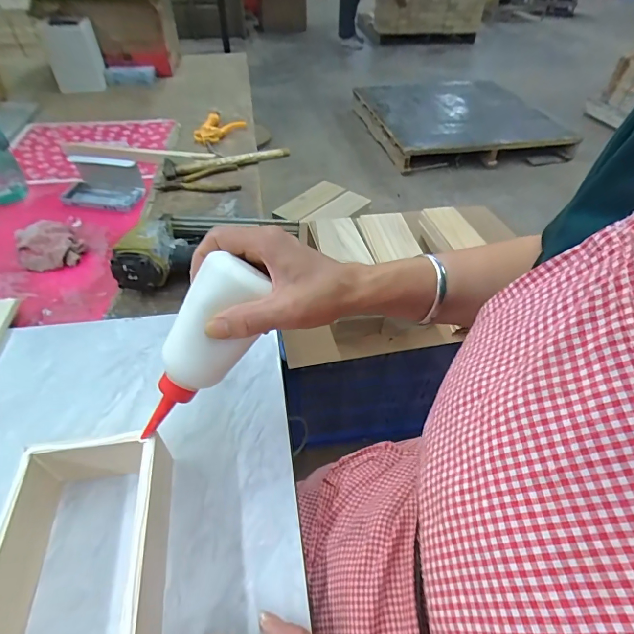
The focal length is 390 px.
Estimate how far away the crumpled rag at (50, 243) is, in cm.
57.5
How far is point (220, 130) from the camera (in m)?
0.867
